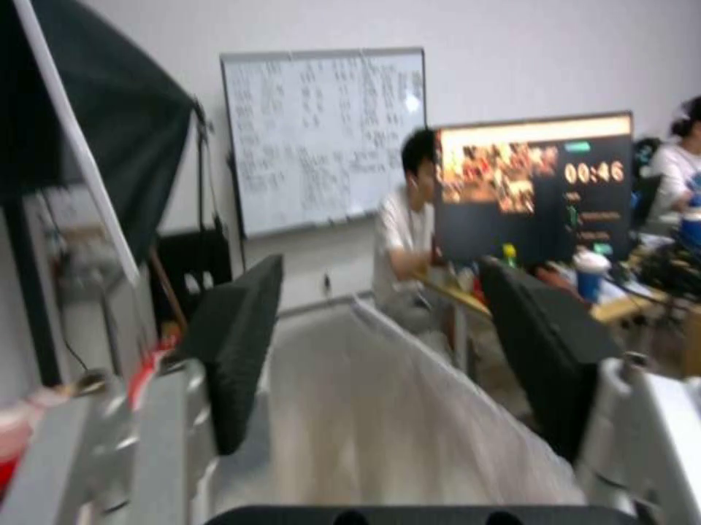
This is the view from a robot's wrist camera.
deeper of the surface at column 204, row 49 and the surface at column 411, row 320: surface at column 204, row 49
deeper of the surface at column 575, row 235 and the surface at column 282, row 167: surface at column 282, row 167
deeper of the surface at column 204, row 264 and the surface at column 61, row 98: surface at column 204, row 264
the surface at column 29, row 298 camera distance (centimetres): 105
distance the surface at column 29, row 298 to the surface at column 282, row 167 (centimetres): 152
